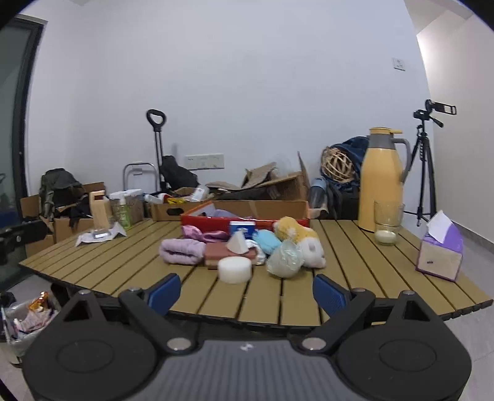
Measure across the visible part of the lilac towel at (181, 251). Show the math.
Physical size ≈ 5.1 cm
Opposite edges: (181, 264), (182, 239)
Size in pixels = sqrt((182 - 181)^2 + (264 - 239)^2) = 25 px
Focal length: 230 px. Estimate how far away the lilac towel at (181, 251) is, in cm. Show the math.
Depth = focal length * physical size / size in pixels = 230 * 5.1 / 25 = 46.9 cm
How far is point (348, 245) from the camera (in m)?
0.52
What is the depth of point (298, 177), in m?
0.92
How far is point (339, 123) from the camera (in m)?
1.14
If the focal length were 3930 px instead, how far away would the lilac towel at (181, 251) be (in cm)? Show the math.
Depth = focal length * physical size / size in pixels = 3930 * 5.1 / 25 = 801.7 cm
